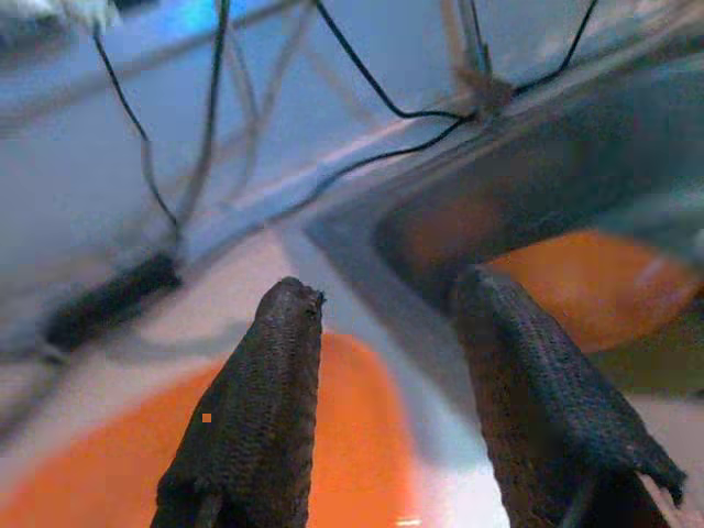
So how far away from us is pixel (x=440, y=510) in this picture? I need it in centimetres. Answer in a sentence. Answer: From the lens, pixel (x=440, y=510) is about 17.5 cm away.
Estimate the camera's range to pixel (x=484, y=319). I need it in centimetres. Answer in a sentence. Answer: The camera's distance to pixel (x=484, y=319) comes out to 8.3 cm.
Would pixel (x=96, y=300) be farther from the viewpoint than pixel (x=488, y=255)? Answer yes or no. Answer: No.
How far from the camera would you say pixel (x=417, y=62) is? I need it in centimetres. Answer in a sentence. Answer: The estimated depth of pixel (x=417, y=62) from the camera is 51.3 cm.
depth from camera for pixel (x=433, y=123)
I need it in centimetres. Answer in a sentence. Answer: The scene depth at pixel (x=433, y=123) is 54.1 cm.
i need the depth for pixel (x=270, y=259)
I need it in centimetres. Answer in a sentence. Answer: Pixel (x=270, y=259) sits 43.9 cm from the camera.
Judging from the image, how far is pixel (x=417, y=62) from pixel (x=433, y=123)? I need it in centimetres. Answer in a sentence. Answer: Taking depth into account, pixel (x=417, y=62) and pixel (x=433, y=123) are 7.3 cm apart.
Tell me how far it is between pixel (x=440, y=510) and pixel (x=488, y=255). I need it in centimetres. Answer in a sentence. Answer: The 3D distance between pixel (x=440, y=510) and pixel (x=488, y=255) comes to 38.0 cm.
